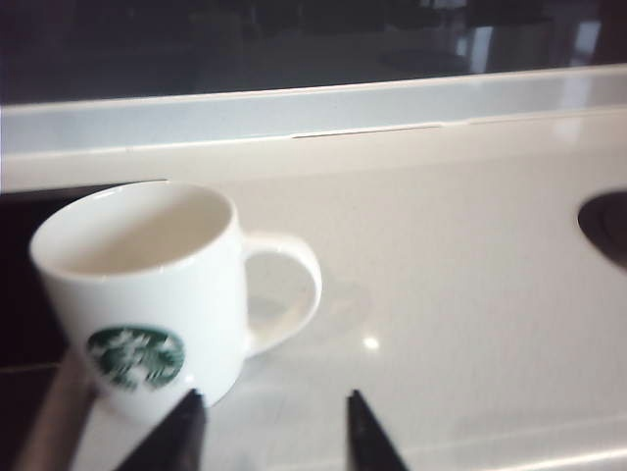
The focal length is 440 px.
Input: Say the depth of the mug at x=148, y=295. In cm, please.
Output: That's 17 centimeters.
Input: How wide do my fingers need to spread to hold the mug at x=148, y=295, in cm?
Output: 9 centimeters
